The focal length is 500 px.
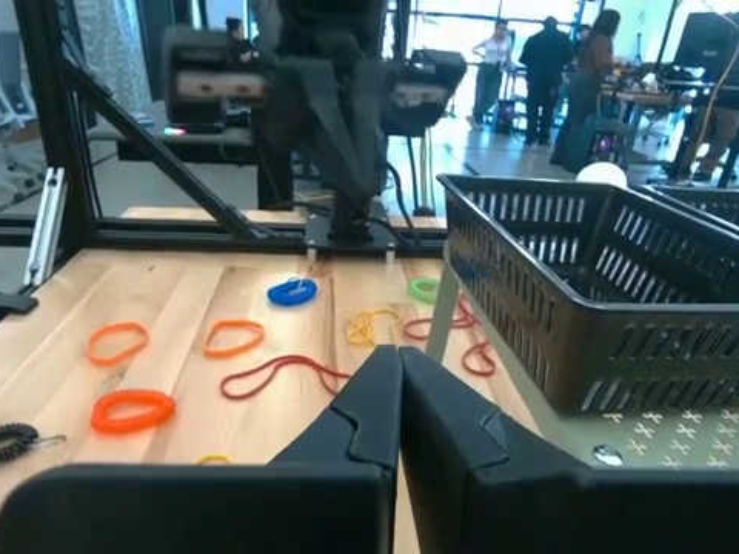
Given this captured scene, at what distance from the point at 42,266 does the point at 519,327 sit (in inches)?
22.61

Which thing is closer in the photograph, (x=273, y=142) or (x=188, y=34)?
(x=188, y=34)

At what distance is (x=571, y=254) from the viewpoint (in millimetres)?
295

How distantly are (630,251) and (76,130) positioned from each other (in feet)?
2.037

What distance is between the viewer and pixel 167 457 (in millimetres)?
344

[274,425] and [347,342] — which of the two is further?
[347,342]

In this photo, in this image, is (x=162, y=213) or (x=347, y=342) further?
(x=162, y=213)

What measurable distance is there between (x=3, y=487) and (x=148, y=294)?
0.878ft

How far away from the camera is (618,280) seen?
287 mm

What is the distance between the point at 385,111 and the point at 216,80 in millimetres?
104

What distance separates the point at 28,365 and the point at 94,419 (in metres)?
0.110

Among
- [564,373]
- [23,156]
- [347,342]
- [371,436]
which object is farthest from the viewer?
[23,156]

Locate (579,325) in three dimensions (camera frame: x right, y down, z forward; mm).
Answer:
(63, 15, 152)

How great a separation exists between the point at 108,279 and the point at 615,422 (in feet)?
1.856

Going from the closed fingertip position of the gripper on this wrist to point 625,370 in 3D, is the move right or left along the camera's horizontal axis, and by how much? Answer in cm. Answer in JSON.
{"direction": "right", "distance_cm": 7.6}

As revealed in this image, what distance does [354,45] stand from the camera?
28.8 centimetres

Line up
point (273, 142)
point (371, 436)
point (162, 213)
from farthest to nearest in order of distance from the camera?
point (162, 213) → point (273, 142) → point (371, 436)

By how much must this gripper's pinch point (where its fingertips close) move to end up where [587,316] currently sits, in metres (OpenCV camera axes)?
(0.057, -0.008, 0.040)

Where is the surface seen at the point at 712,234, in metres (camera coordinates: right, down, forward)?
(0.154, -0.019, 0.227)

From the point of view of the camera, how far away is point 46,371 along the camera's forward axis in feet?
1.377

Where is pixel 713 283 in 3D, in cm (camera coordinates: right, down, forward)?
(15.2, 0.3, 22.2)

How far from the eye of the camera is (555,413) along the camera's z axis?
180mm

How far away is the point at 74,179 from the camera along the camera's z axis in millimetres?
619

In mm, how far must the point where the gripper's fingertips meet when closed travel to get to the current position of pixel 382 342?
394

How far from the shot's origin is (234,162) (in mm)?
1130

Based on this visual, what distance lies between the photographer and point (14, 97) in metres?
3.382

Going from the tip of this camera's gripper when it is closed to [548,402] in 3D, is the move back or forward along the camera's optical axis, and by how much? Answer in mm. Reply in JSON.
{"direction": "forward", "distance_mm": 72}
